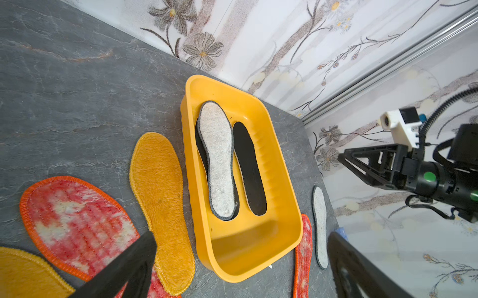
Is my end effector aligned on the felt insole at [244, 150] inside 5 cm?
no
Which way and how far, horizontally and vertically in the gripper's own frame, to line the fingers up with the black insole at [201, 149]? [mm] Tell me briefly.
It's 83 mm to the left and 68 mm down.
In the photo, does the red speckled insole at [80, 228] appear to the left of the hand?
yes
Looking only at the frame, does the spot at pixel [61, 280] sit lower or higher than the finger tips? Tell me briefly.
In the frame, the spot at pixel [61, 280] appears lower than the finger tips.
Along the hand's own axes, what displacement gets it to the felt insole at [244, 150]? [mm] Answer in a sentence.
Move 5 mm to the right, 114 mm down and 317 mm forward.
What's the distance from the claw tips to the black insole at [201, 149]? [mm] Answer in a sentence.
The separation between the fingertips and the black insole at [201, 149] measures 259 mm.
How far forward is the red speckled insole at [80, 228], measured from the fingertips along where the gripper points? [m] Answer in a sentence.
Moving straight along its axis, the tool tip reaches the level of the red speckled insole at [80, 228] after 0.072 m.
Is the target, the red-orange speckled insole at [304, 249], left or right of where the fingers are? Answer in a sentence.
Measured against the claw, the red-orange speckled insole at [304, 249] lies right.
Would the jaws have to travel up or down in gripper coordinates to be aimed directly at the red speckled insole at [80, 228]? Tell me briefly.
Move the gripper down.
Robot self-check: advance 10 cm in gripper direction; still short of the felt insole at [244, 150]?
yes
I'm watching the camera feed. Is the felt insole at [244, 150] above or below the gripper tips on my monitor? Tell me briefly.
The felt insole at [244, 150] appears above the gripper tips in the 2D image.
